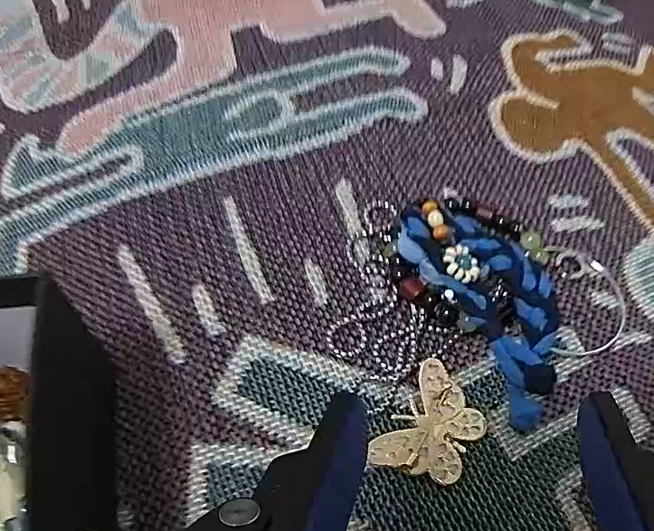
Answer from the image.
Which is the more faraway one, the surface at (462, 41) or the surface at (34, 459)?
Looks like the surface at (462, 41).
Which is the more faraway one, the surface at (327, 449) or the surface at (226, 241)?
Looks like the surface at (226, 241).
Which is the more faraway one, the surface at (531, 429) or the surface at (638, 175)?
Looks like the surface at (638, 175).
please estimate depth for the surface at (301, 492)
About 88 millimeters.
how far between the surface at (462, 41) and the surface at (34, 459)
305 millimeters
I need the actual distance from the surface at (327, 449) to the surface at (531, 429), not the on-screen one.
That's roughly 104 millimeters.
